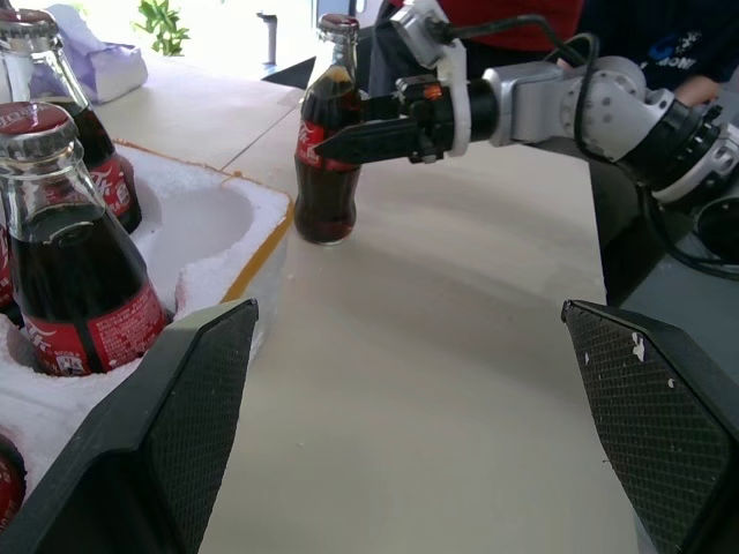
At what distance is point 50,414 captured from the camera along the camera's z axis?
167 mm

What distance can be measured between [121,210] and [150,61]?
1.754ft

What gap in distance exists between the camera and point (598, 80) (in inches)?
12.65

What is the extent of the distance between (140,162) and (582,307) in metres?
0.275

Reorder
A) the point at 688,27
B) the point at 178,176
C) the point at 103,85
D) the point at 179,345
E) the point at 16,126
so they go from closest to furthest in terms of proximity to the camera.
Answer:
the point at 179,345 < the point at 16,126 < the point at 178,176 < the point at 103,85 < the point at 688,27

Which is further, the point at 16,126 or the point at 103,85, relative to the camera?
the point at 103,85

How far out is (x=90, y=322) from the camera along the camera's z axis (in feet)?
0.582

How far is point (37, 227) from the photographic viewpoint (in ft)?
0.521

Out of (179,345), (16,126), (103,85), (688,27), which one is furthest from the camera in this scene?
(688,27)

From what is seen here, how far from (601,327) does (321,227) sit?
31.8 centimetres

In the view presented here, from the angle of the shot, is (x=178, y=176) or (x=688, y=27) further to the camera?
(x=688, y=27)

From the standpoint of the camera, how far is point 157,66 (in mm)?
670

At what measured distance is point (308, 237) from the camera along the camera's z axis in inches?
15.69

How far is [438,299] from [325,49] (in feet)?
0.671

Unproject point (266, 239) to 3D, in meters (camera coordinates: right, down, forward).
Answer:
(-0.056, -0.022, 0.247)

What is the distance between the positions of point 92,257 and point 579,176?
0.562 m

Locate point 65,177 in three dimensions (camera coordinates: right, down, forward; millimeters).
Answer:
(-108, -36, 159)

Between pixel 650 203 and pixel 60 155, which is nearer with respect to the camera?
pixel 60 155

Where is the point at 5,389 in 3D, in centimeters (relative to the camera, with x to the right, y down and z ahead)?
(-13.9, 4.2, 17.2)

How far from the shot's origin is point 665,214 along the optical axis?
0.383 m

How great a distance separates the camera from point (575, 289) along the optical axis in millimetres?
401

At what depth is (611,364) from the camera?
0.276 ft

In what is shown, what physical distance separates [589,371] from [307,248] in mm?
323
